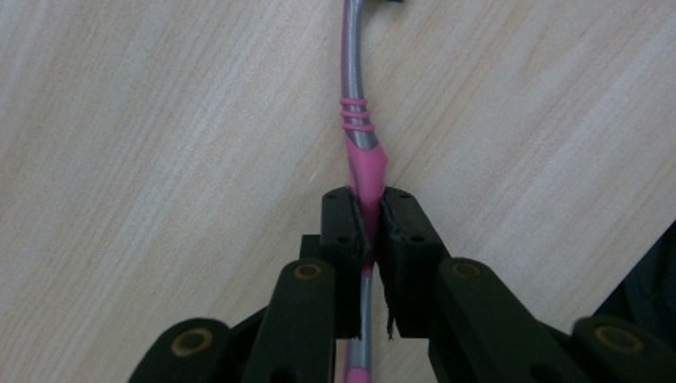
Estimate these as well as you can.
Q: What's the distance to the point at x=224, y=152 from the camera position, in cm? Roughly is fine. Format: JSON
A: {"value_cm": 11}
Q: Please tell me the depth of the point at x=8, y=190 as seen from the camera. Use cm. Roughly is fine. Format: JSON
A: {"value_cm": 11}
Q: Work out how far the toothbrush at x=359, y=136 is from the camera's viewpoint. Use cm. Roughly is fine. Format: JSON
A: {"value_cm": 8}
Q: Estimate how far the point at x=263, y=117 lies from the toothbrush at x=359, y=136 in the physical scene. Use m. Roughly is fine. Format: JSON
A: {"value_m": 0.04}
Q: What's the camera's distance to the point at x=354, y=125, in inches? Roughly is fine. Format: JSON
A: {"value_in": 3}
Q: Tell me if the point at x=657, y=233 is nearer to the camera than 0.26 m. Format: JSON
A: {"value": true}
